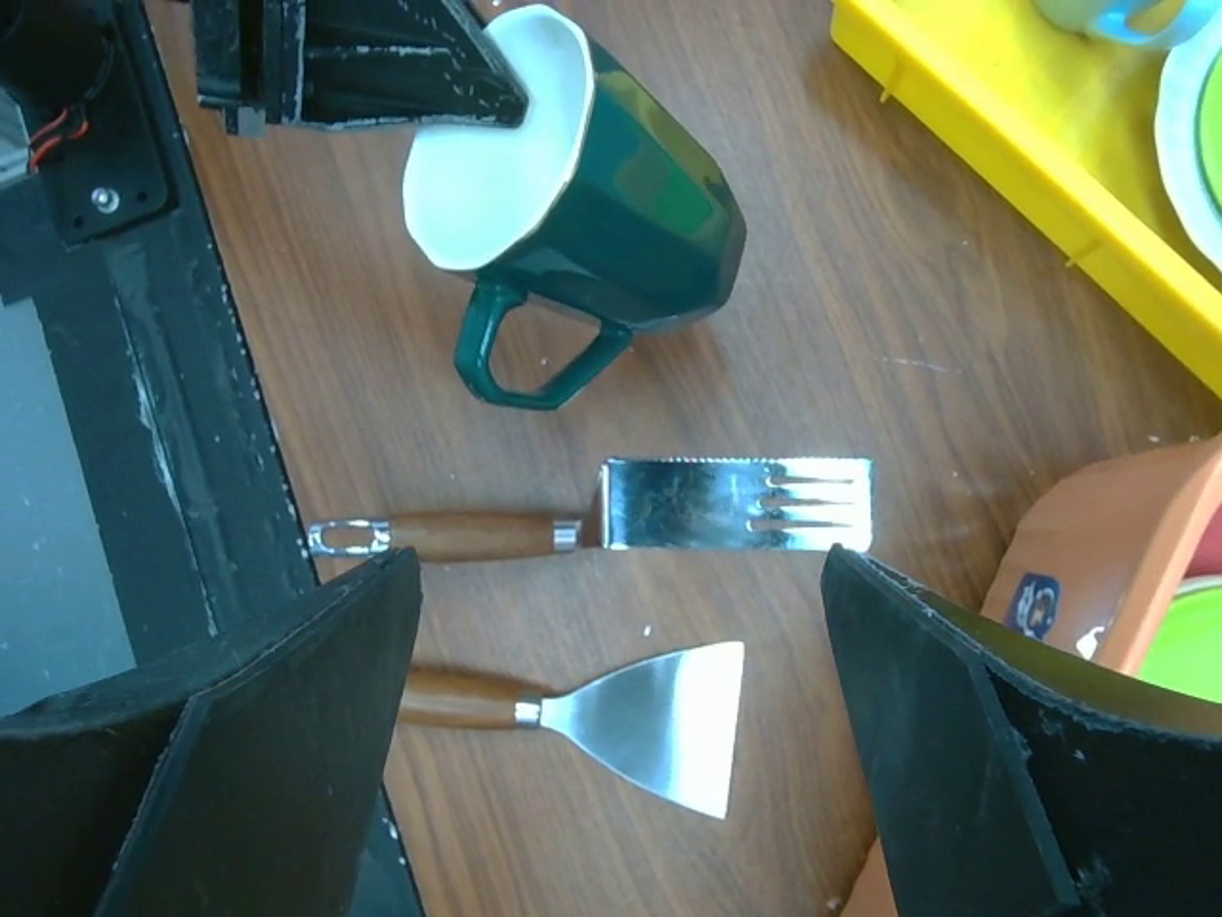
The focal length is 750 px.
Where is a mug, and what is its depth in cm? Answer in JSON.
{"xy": [592, 209], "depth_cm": 21.8}
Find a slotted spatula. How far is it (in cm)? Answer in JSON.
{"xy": [718, 505], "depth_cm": 38.7}
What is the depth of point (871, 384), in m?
0.382
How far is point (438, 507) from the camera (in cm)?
40.2
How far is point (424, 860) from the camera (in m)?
0.395
